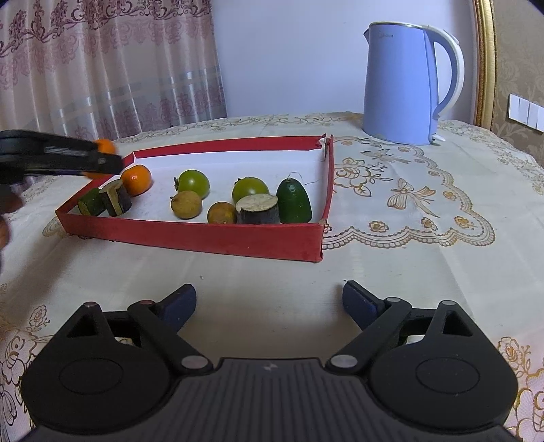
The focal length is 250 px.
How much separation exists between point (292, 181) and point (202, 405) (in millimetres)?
189

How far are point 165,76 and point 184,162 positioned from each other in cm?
96.7

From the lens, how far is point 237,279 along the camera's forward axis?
0.592 ft

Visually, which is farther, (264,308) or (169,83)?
(169,83)

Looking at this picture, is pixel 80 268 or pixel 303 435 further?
pixel 80 268

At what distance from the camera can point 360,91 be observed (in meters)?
0.930

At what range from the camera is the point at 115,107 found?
0.874 metres

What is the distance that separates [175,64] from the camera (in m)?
1.027

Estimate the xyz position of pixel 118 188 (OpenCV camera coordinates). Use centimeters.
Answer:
(-17.7, -4.3, 25.7)

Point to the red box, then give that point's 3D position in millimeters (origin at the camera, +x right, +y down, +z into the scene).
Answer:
(218, 238), at (-39, 9, 188)

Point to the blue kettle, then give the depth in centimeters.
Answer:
(405,85), 34.6 centimeters

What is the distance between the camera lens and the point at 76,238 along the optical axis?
0.245m

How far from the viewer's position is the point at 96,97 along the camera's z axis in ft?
2.487

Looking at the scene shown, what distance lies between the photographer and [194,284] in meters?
0.179

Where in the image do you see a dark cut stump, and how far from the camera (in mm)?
(258, 209), 188 mm

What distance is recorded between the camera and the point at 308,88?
1032 mm

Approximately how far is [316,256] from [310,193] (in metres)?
0.099

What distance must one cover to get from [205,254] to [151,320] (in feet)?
0.433

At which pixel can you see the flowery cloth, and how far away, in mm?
(408, 272), 167 mm

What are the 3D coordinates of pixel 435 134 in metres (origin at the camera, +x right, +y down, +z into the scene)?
(0.313, -0.173, 0.385)

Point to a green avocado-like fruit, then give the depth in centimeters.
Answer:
(294, 201), 20.9 centimeters

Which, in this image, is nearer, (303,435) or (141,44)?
(303,435)
